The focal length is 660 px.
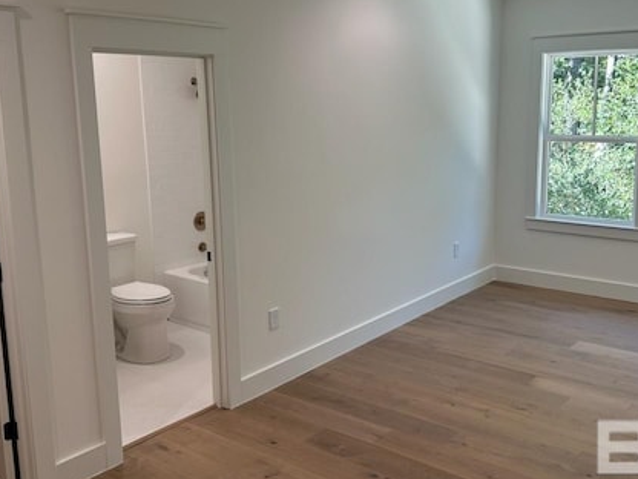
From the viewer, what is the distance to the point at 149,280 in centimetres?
521

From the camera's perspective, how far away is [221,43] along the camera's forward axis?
3382 mm

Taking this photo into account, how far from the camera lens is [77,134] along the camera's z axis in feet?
9.33

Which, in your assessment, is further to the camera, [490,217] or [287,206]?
[490,217]

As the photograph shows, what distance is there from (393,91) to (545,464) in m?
2.64

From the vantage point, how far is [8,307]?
2.78 metres

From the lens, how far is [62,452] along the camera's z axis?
3.00 metres

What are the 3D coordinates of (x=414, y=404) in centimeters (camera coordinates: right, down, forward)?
(54, 93, 373)

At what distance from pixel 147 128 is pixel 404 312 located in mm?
2382

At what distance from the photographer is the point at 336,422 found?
355cm

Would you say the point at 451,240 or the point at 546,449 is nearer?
the point at 546,449

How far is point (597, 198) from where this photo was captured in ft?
18.2

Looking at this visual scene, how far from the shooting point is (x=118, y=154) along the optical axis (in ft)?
16.8

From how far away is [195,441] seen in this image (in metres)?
3.40

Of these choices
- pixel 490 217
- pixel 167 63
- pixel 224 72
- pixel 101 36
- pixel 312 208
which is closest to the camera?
pixel 101 36

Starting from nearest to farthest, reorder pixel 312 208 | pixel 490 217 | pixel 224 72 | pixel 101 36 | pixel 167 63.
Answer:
pixel 101 36 < pixel 224 72 < pixel 312 208 < pixel 167 63 < pixel 490 217

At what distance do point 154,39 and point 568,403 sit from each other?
9.56 ft

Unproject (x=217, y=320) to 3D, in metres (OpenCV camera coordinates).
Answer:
(-0.56, 0.44, 3.66)

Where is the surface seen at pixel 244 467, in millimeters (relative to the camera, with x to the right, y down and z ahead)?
(-346, 1068, 3156)

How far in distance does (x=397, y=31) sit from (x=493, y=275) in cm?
267

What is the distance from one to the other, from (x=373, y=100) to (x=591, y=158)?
226 cm

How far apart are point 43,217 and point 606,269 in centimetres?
454

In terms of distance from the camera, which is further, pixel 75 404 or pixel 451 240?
pixel 451 240
